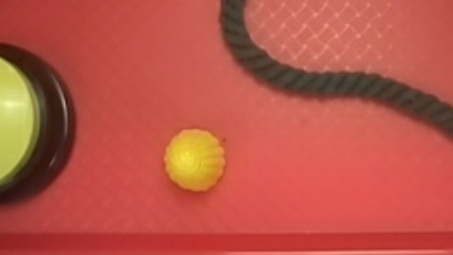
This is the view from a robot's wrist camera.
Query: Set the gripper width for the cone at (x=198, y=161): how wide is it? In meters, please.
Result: around 0.029 meters
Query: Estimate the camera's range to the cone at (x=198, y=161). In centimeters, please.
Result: around 27.0 centimeters
